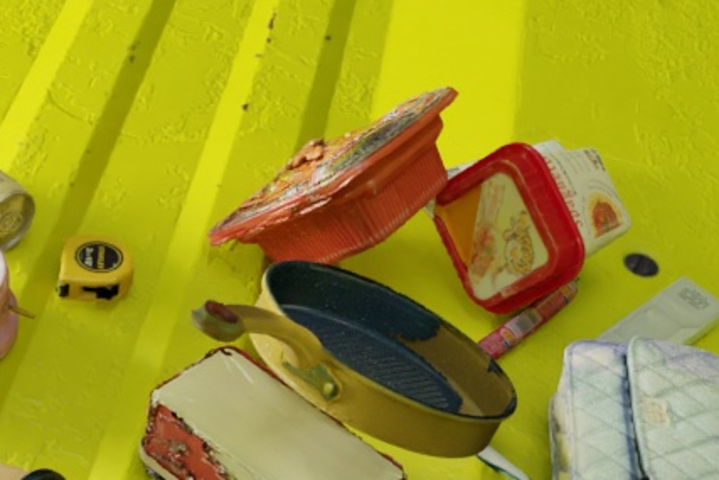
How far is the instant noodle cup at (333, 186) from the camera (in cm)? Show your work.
Edges: (208, 235), (442, 131)
Actual size ≈ 19.8 cm
Size in pixels = √((442 - 208)² + (235 - 131)²) = 256 px
Focal length ≈ 1550 px
Distance = focal length · actual size / size in pixels = 1550 · 19.8 / 256 = 119.9 cm
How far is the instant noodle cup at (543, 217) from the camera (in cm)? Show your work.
Edges: (449, 258), (611, 177)
Actual size ≈ 14.3 cm
Size in pixels = √((611 - 449)² + (258 - 177)²) = 181 px
Distance = focal length · actual size / size in pixels = 1550 · 14.3 / 181 = 122.5 cm
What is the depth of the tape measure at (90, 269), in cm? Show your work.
Edges: (59, 269), (133, 269)
Actual size ≈ 5.5 cm
Size in pixels = 133 - 59 = 74 px
Distance = focal length · actual size / size in pixels = 1550 · 5.5 / 74 = 115.2 cm
